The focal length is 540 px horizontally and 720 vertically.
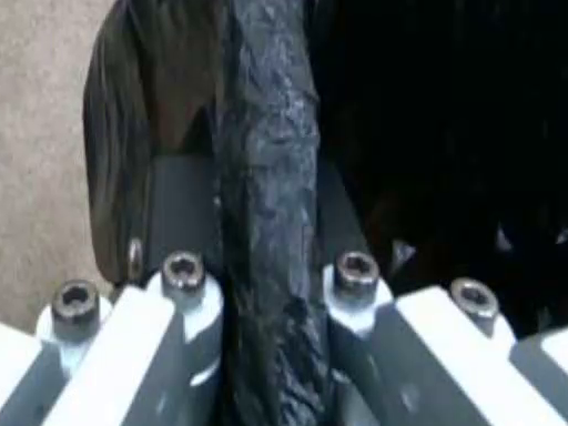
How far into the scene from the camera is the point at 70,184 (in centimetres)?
50.7

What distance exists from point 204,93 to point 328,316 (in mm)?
45

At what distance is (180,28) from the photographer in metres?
0.118

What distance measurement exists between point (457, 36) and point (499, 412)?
0.154 meters

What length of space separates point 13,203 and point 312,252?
1.462ft

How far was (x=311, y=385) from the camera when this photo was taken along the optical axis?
8.8 cm

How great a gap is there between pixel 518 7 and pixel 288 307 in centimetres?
15.1

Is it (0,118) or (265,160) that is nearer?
(265,160)

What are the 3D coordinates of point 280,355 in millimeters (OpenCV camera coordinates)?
(-1, 17, 88)

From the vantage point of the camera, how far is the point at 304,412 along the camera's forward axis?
8.7cm

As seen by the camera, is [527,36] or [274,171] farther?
[527,36]

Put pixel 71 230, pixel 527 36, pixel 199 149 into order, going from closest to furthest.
pixel 199 149
pixel 527 36
pixel 71 230

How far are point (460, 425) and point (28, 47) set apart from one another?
1.919 ft

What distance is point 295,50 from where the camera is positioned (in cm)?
10.4

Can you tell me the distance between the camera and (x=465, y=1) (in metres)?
0.196

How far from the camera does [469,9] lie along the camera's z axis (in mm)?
199

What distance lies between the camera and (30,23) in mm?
566

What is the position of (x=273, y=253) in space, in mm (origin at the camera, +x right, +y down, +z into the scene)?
(-2, 5, 91)

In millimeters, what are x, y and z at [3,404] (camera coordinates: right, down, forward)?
(-37, 20, 69)

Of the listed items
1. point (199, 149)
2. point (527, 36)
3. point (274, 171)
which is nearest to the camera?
point (274, 171)

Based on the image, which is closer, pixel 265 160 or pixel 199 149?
pixel 265 160

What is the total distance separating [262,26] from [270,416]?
0.053 metres

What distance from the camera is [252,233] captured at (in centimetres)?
9.2
